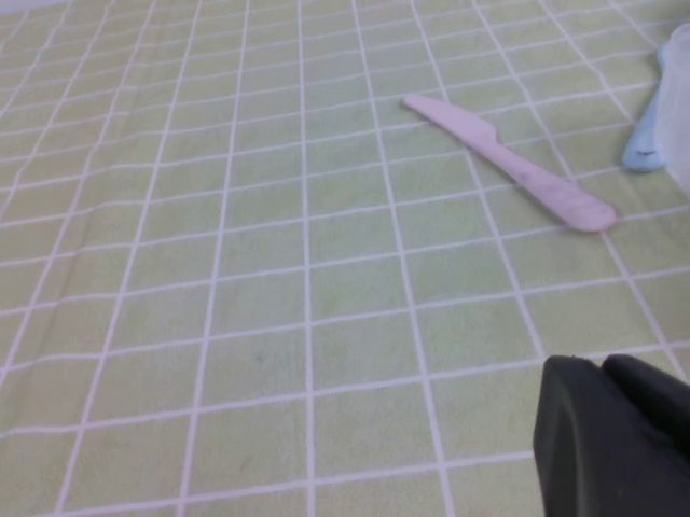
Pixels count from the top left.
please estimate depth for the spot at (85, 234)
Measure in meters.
0.359 m
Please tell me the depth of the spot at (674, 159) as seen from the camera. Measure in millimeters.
314 mm
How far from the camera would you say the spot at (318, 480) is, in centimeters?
22.9 cm
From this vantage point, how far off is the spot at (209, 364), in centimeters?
27.5 cm
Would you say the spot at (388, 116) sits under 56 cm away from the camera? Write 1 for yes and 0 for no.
1
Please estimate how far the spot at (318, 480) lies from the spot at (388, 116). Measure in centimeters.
23.9 cm
